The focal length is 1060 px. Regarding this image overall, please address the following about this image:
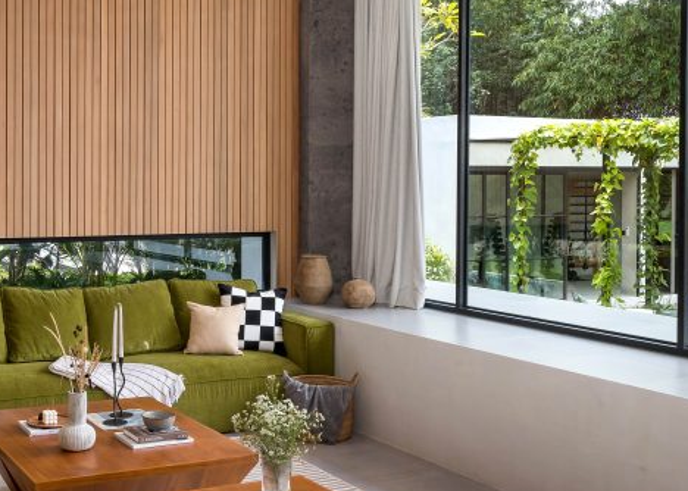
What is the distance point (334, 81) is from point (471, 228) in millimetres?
1402

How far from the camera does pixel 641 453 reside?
4.23 metres

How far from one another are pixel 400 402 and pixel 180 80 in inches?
95.9

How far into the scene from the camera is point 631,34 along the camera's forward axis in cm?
523

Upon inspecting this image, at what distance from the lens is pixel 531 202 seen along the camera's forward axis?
5.88 m

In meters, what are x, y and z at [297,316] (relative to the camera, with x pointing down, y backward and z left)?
(0.42, -6.18, 0.27)

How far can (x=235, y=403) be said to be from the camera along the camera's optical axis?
5805mm

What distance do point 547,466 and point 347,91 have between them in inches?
123

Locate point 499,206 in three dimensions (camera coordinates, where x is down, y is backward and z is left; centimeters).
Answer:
(-22, -610, -87)

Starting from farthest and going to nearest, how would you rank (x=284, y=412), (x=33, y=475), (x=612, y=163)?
(x=612, y=163) → (x=33, y=475) → (x=284, y=412)

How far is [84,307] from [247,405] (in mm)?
1080

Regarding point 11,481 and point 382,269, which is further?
point 382,269

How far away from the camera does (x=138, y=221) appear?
6387mm

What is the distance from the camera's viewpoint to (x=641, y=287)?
17.1 ft

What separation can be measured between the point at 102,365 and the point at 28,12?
2.12 metres

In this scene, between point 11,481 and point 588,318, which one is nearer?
point 11,481

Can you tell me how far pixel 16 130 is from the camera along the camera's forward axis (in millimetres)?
5945

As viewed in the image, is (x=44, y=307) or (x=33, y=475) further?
(x=44, y=307)

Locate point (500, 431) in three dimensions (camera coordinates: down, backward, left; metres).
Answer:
(0.85, -4.93, -0.71)

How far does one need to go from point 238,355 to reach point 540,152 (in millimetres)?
2000

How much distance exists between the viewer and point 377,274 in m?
6.74

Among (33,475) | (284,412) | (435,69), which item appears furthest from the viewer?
(435,69)

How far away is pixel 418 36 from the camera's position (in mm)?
6404
